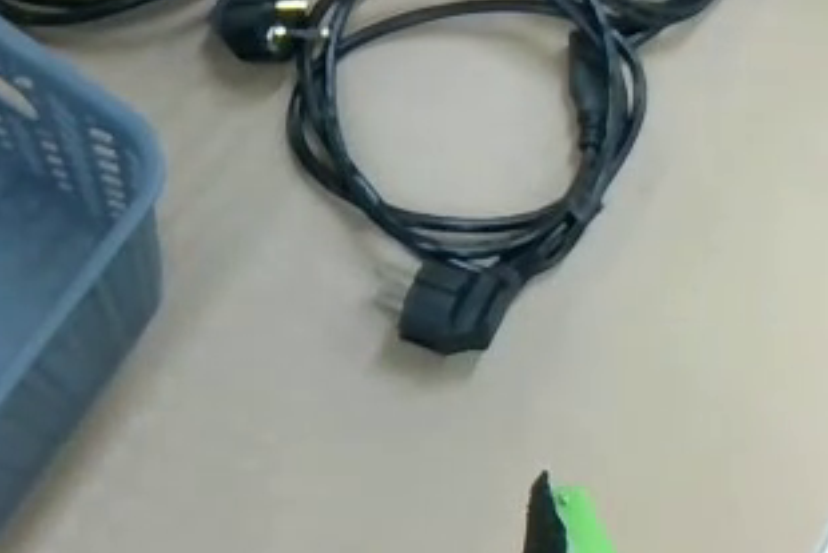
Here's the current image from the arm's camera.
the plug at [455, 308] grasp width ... 4.0 cm
